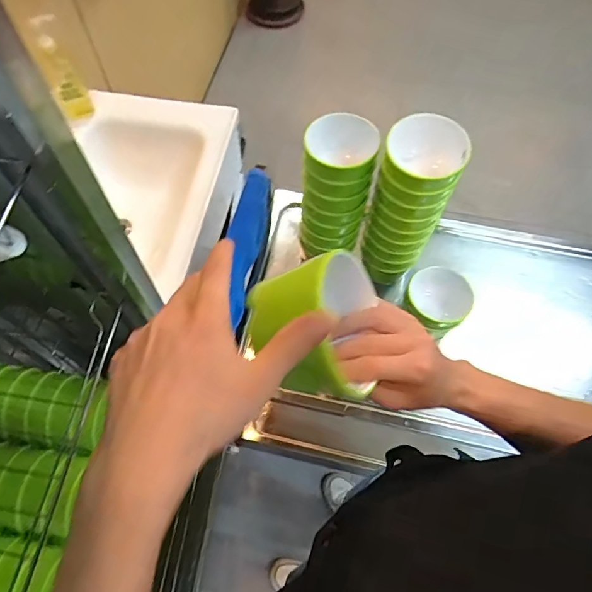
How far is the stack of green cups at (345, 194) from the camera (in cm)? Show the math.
Opposite edges: (342, 112), (338, 249)
Actual size: about 21.8 cm
Apparent size = sqrt((342 - 338)^2 + (249 - 112)^2) = 137 px
Focal length: about 450 px
Distance from the camera = focal length * actual size / apparent size = 450 * 21.8 / 137 = 71.6 cm
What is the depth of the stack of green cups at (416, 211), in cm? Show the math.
Opposite edges: (453, 120), (373, 281)
Actual size: about 27.9 cm
Apparent size = sqrt((453 - 373)^2 + (281 - 120)^2) = 180 px
Distance from the camera = focal length * actual size / apparent size = 450 * 27.9 / 180 = 69.8 cm
